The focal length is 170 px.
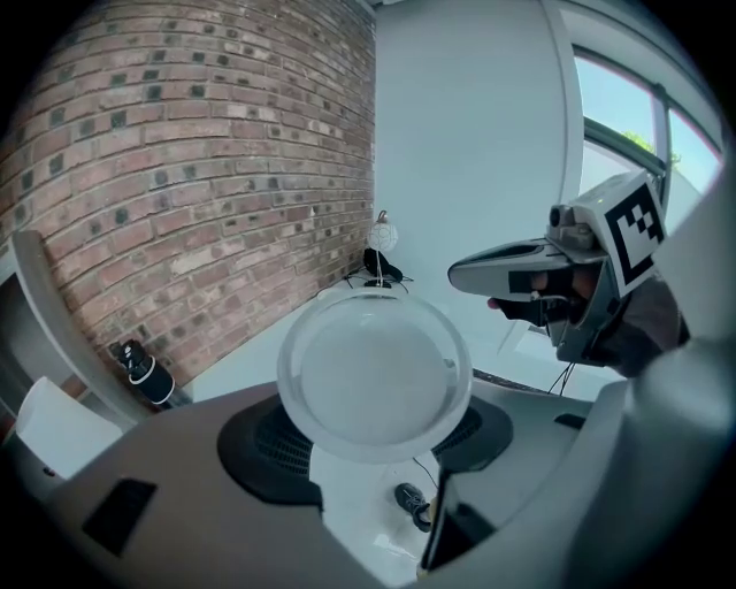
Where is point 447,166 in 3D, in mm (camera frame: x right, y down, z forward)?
(416, -657, 737)

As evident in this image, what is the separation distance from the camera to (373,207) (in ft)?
3.46

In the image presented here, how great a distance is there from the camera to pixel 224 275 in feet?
1.45

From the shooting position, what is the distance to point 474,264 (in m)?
0.14

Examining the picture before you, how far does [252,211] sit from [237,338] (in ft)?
1.44

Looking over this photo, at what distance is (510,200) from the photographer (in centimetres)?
65.6

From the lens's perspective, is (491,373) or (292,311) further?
(491,373)

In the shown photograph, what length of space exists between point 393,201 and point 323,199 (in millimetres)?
466

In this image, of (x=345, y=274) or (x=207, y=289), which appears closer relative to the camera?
(x=207, y=289)

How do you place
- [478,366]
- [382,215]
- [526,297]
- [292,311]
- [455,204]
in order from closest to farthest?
[526,297], [382,215], [292,311], [455,204], [478,366]

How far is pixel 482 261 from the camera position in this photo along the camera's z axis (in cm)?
13.7

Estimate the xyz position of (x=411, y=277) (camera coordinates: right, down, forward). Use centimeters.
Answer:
(28.4, -9.6, 111.3)

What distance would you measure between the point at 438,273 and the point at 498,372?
0.92 meters

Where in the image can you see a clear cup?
(374, 374)

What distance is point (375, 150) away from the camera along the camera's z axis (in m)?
0.87

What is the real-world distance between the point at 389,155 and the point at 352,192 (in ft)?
1.11

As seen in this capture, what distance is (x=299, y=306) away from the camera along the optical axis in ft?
2.50

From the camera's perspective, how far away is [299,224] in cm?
63.6
